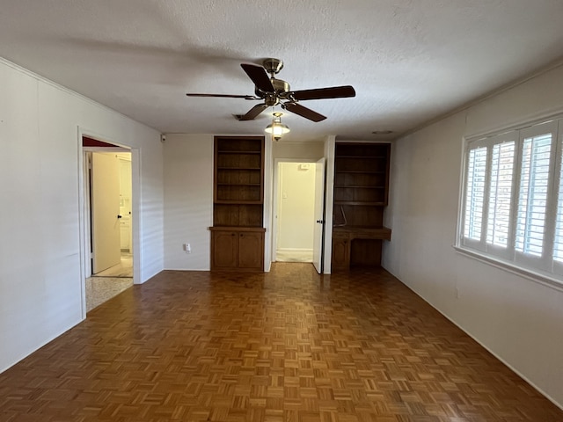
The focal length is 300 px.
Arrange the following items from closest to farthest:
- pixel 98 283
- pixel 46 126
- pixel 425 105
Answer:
pixel 46 126 → pixel 425 105 → pixel 98 283

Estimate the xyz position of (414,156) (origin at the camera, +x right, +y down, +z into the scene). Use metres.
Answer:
(1.99, -0.81, 4.46)

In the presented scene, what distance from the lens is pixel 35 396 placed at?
1991mm

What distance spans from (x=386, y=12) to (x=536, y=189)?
1761mm

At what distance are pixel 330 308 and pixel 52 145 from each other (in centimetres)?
334

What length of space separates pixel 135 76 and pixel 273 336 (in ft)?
8.64

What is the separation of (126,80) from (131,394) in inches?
97.7

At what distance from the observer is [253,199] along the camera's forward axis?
541cm

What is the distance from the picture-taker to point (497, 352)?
8.47 ft

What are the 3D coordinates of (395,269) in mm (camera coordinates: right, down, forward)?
(1958, 1005, 5137)

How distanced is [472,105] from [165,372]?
12.2 feet

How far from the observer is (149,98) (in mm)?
3121

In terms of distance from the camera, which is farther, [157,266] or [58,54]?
[157,266]

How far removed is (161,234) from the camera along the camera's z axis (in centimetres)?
509

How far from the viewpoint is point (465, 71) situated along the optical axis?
2270 mm

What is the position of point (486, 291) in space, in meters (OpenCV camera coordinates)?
(1.89, 0.74, 2.74)

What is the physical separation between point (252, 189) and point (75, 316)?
320cm

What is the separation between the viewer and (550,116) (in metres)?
2.15

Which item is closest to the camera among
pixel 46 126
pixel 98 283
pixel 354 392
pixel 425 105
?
pixel 354 392

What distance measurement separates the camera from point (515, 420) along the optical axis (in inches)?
73.3

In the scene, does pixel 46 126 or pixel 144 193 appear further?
pixel 144 193

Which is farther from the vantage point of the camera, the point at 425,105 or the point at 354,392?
the point at 425,105

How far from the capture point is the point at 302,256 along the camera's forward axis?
6.59 metres
